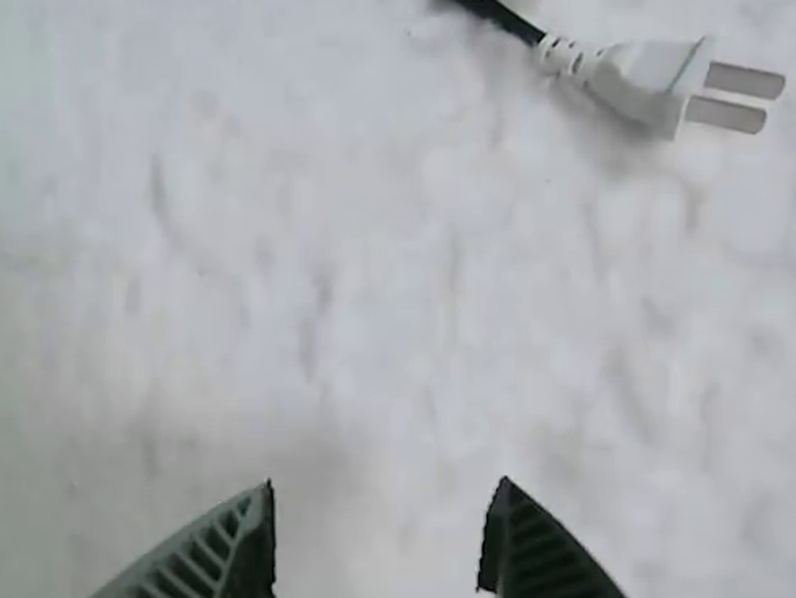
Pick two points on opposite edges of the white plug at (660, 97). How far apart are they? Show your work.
Actual size ≈ 1.9 cm
Edge pixels: (660, 136), (662, 43)
Apparent size = √((662 − 660)² + (136 − 43)²) = 93 px
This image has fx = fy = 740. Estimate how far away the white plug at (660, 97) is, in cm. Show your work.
Distance from the camera = focal length × actual size ÷ apparent size = 740 × 1.9 ÷ 93 = 15.1 cm
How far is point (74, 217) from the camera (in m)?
0.172
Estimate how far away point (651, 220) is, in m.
0.152
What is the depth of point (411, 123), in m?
0.163
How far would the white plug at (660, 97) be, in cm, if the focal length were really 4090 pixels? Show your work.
Distance from the camera = focal length × actual size ÷ apparent size = 4090 × 1.9 ÷ 93 = 83.6 cm
